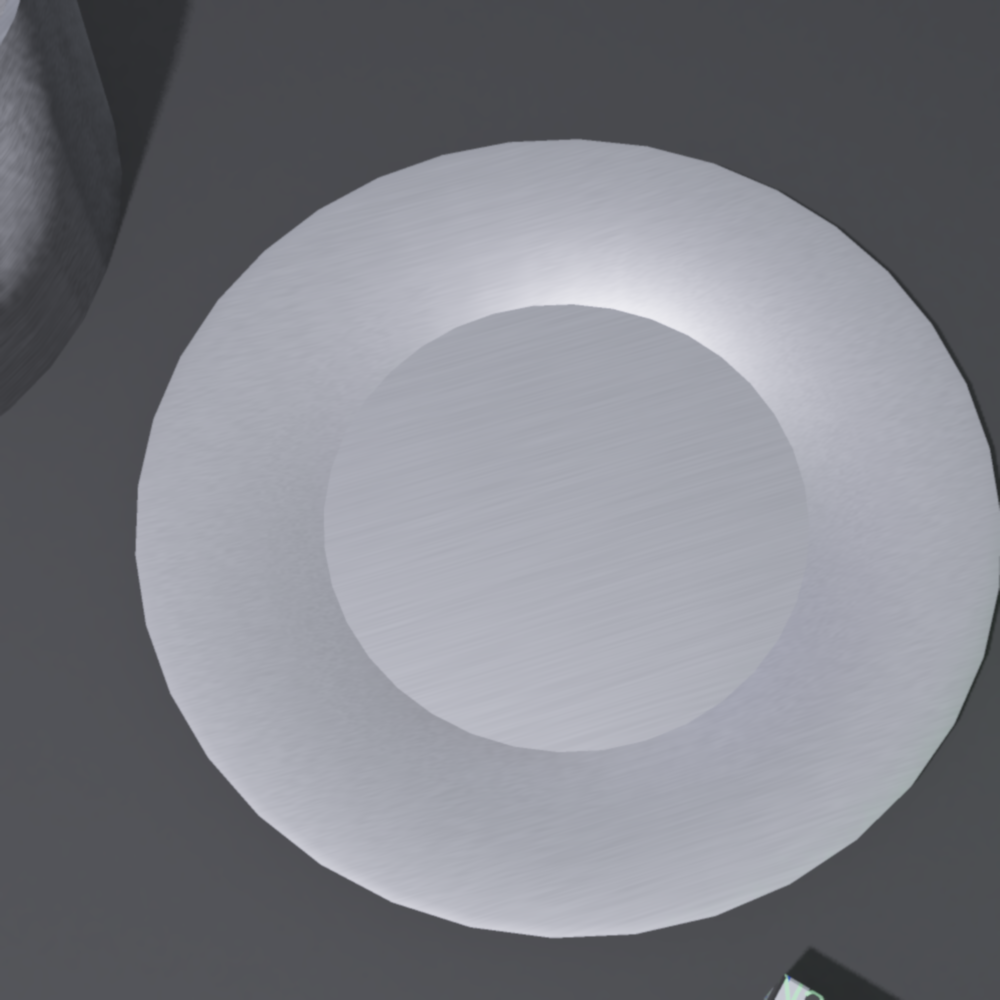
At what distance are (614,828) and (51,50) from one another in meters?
0.24

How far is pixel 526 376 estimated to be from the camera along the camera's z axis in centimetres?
50.7

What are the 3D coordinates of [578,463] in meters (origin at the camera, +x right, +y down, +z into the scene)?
(0.021, -0.010, 0.497)

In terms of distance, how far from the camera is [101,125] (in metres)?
0.51

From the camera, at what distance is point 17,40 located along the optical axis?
42.6 centimetres

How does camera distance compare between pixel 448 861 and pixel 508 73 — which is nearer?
pixel 448 861

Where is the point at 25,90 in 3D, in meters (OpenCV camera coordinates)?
(-0.114, -0.098, 0.438)

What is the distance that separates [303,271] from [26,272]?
0.08 m

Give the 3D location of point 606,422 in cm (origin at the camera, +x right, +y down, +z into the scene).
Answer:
(2.9, -2.1, 50.1)

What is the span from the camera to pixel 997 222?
0.53 metres

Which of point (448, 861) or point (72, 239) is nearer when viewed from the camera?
point (448, 861)

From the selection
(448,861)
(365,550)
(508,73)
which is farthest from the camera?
(508,73)

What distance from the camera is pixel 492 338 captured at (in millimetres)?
512

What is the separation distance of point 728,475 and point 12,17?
0.22m

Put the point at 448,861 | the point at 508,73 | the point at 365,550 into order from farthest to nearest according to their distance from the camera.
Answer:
the point at 508,73 > the point at 365,550 > the point at 448,861

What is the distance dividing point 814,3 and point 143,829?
12.46 inches

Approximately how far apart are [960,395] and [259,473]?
189mm

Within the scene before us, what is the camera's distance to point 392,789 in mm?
454

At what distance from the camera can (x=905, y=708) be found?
0.46m

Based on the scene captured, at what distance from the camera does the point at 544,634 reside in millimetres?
477

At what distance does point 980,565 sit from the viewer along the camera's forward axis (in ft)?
1.55

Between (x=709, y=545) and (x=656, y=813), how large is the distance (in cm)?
7.6
